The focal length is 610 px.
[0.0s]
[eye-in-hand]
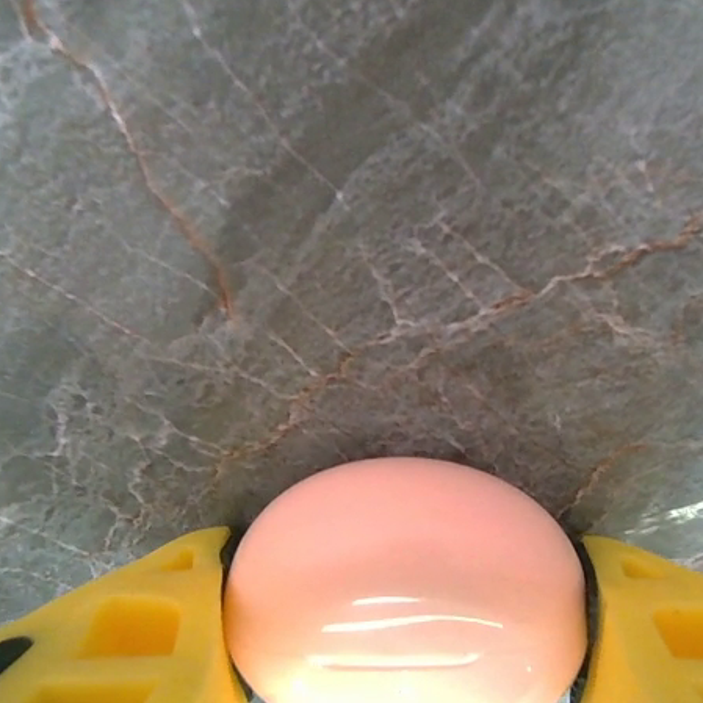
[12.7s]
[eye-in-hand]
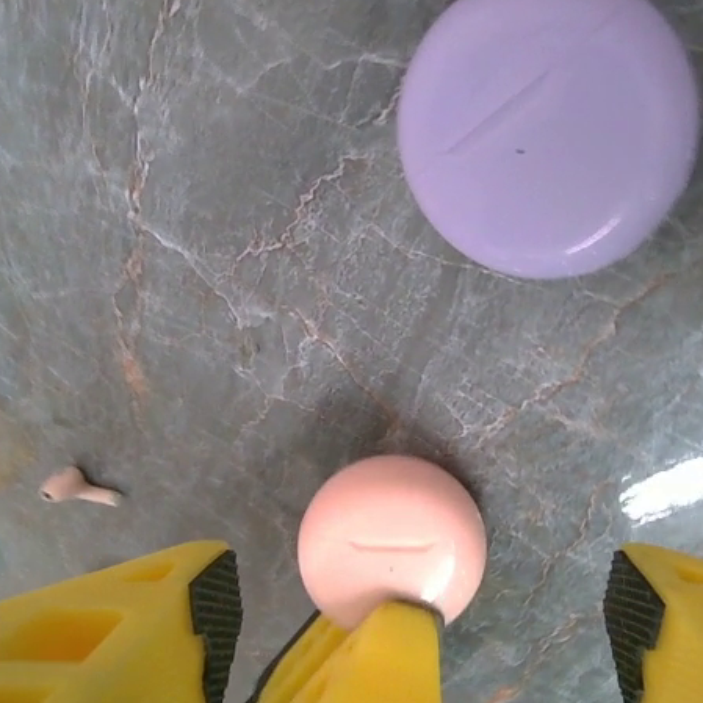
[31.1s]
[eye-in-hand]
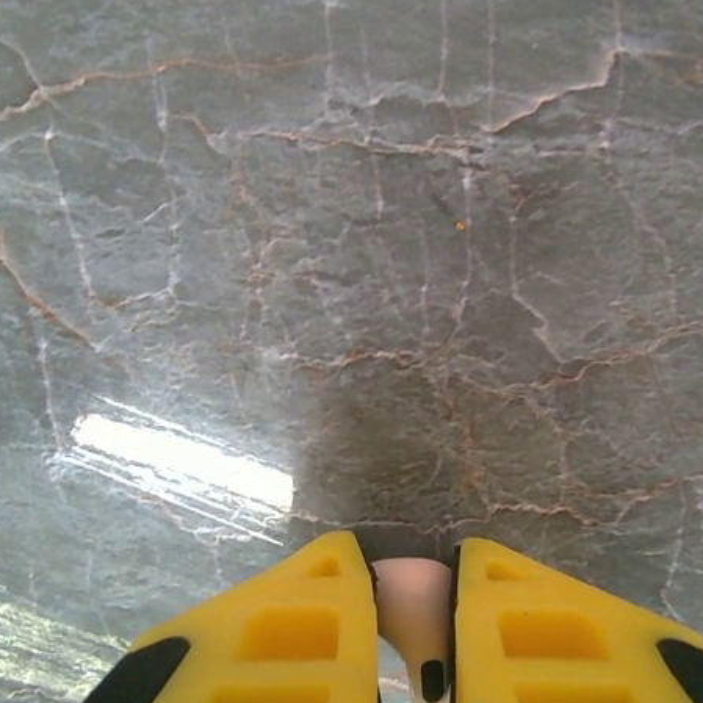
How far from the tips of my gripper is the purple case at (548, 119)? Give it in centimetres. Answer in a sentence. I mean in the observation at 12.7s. Distance from the claw tips to the purple case at (548, 119) is estimated at 7.1 cm.
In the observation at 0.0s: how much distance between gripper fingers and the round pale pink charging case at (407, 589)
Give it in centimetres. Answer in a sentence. The Euclidean distance from the gripper fingertips to the round pale pink charging case at (407, 589) is 2.2 cm.
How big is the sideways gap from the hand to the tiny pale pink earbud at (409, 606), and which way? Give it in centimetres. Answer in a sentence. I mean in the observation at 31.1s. The TCP must translate sideways to align with the tiny pale pink earbud at (409, 606), by 0.2 cm left.
